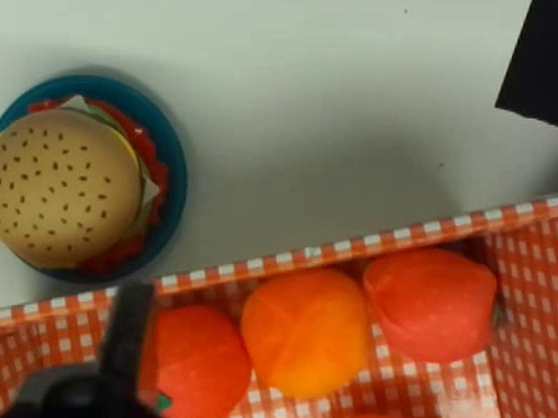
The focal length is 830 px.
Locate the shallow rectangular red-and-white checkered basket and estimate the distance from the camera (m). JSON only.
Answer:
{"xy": [552, 347], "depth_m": 0.335}

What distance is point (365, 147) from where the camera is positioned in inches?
15.73

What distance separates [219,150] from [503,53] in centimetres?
14.1

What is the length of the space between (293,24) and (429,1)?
0.064 meters

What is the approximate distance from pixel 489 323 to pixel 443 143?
0.290 feet

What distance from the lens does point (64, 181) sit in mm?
333

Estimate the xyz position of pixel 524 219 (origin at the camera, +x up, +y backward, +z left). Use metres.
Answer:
(-0.004, -0.301, -0.087)

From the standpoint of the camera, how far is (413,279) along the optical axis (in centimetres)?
35.6

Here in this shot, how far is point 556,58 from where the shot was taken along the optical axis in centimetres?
39.5

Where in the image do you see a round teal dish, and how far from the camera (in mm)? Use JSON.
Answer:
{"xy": [156, 117], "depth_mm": 388}

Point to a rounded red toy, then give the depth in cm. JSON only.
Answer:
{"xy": [429, 302], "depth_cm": 35.2}

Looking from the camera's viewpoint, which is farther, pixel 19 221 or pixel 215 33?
pixel 215 33

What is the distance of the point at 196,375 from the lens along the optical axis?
0.368m

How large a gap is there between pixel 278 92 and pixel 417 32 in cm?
7.1

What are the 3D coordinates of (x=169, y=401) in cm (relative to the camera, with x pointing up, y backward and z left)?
(-8.6, -36.5, 4.9)

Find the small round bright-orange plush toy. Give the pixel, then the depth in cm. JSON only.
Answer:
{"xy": [306, 334], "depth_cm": 36.2}

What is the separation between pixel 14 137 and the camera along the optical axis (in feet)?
1.106

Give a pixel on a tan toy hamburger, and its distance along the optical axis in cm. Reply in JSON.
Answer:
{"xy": [51, 191], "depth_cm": 33.3}

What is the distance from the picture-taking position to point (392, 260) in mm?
366

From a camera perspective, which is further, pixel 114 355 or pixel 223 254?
pixel 223 254

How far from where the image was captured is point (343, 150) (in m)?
0.400

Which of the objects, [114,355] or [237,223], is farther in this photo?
[237,223]

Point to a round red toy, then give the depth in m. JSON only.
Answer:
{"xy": [199, 365], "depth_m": 0.368}
